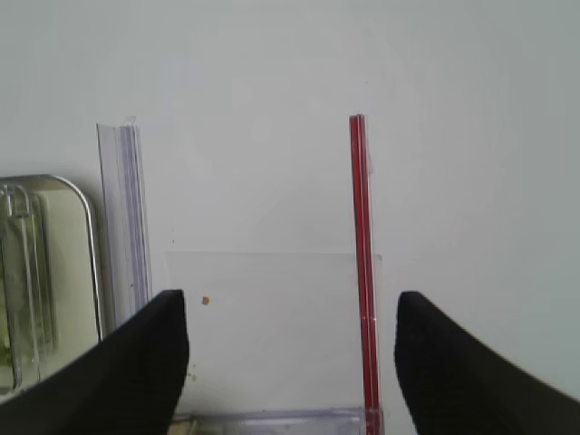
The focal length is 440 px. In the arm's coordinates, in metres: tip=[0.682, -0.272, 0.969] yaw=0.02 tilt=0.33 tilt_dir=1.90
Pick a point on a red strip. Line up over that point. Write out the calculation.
Red strip: pixel (357, 121)
Spot straight below the gripper: (317, 230)
Error right in the image ≈ 0.028 m
Error up in the image ≈ 0.077 m
Image right, in the arm's axes = (cos(yaw), sin(yaw)) = (cos(0.02), sin(0.02)) = (1.000, 0.020)
Image up, in the arm's axes = (-sin(yaw), cos(yaw)) = (-0.020, 1.000)
Move = error right × image right + error up × image up = 0.028 × (1.000, 0.020) + 0.077 × (-0.020, 1.000) = (0.026, 0.078) m
Target = tip + move = (0.682, -0.272) + (0.026, 0.078) = (0.708, -0.194) m
Length of the move = √(0.026² + 0.078²) = 0.082 m
Lined up before the move (within 0.02 m)? 0.082 ≥ 0.02, so no
